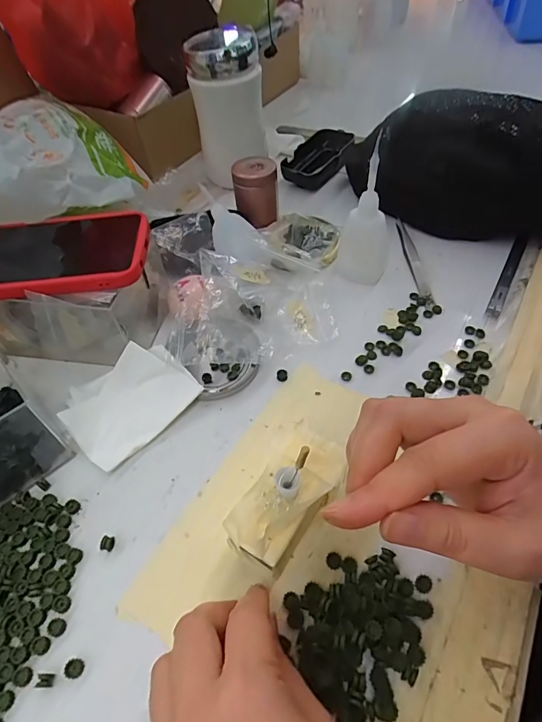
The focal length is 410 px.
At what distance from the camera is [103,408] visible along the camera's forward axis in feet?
1.005

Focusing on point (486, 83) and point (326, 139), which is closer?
point (326, 139)

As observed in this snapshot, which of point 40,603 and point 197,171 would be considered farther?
point 197,171

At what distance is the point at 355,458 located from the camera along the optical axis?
0.578 feet

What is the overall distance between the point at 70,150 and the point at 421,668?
457 millimetres

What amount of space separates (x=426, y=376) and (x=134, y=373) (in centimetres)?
22.3

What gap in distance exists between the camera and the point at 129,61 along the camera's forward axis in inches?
18.33

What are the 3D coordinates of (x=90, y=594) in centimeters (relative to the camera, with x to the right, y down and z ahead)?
(-10.5, 13.6, 24.0)

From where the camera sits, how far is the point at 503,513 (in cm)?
17.2

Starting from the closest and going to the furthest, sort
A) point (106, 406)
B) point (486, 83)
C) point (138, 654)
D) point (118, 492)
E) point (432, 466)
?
1. point (432, 466)
2. point (138, 654)
3. point (118, 492)
4. point (106, 406)
5. point (486, 83)

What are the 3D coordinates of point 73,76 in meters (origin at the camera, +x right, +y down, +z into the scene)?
(-0.220, -0.316, 0.461)

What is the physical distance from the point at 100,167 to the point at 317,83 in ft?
1.572

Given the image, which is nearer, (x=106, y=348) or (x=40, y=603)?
(x=40, y=603)

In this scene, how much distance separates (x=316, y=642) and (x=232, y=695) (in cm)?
7.6

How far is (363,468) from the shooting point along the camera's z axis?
0.173 metres

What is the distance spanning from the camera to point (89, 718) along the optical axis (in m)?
0.207

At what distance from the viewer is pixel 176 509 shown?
10.57 inches

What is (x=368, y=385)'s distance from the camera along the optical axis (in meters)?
0.318

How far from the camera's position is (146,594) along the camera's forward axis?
0.240m

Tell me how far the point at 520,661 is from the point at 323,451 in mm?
142

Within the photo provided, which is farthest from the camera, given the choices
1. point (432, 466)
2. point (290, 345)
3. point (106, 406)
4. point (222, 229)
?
point (222, 229)

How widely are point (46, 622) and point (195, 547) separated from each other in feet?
0.289

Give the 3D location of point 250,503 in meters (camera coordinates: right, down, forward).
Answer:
(-0.011, 0.080, 0.232)
